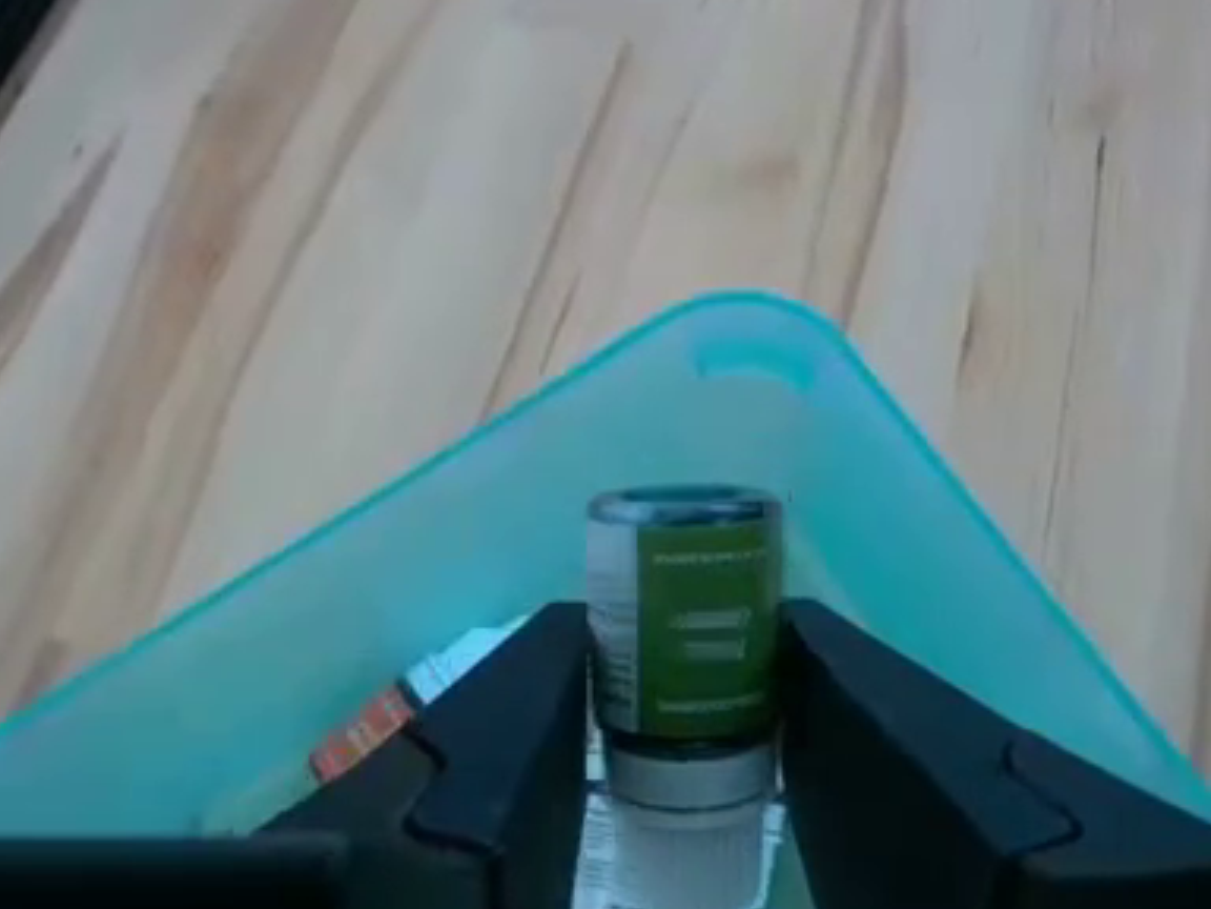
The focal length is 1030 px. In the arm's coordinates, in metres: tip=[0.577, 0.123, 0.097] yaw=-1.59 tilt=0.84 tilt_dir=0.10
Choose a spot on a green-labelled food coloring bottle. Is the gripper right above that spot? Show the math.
Green-labelled food coloring bottle: at (685, 632)
Where the gripper would land: (687, 652)
Error right in the image ≈ 0.001 m
Error up in the image ≈ -0.004 m
Image right, in the arm's axes = (cos(yaw), sin(yaw)) = (cos(-1.59), sin(-1.59)) = (-0.019, -1.000)
Image up, in the arm's axes = (-sin(yaw), cos(yaw)) = (1.000, -0.019)
Move = error right · image right + error up · image up = 0.001 · (-0.019, -1.000) + (-0.004) · (1.000, -0.019) = (-0.004, -0.001) m
New position = tip + move = (0.577, 0.123) + (-0.004, -0.001) = (0.573, 0.122) m
Length of the move = √((-0.004)² + (-0.001)²) = 0.004 m
Lined up (within 0.02 m)? 0.004 < 0.02, so yes
